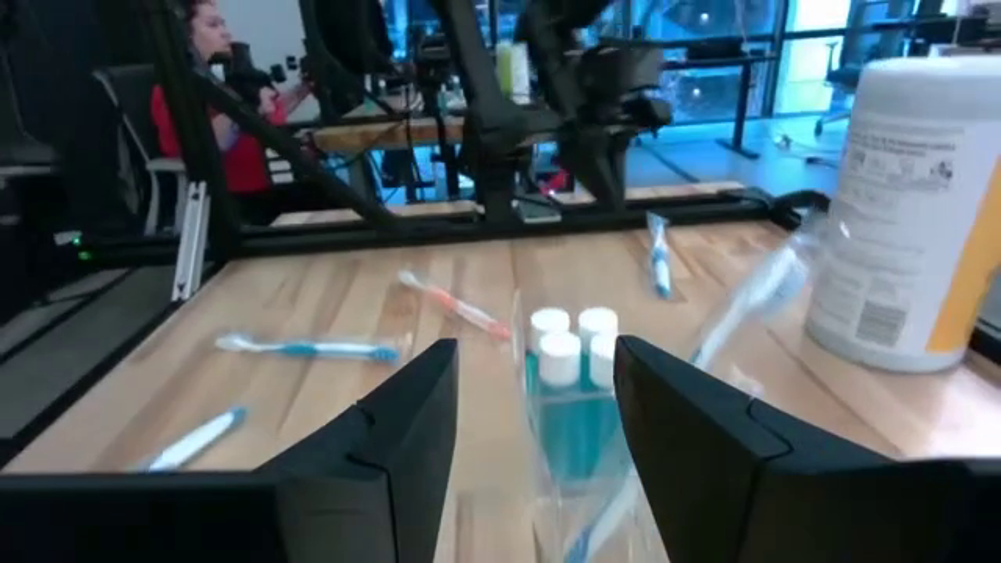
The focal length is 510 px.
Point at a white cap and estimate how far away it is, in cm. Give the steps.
Pixel: (560, 343)
Edges: (559, 332), (559, 387)
Span in pixels = 387 - 332 = 55 px
True span ≈ 2.9 cm
Distance from the camera = focal length × true span / span in pixels = 510 × 2.9 / 55 = 26.9 cm
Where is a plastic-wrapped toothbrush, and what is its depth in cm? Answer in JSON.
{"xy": [460, 307], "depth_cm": 51.0}
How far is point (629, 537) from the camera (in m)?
0.272
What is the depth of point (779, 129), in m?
4.373
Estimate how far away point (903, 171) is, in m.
0.329
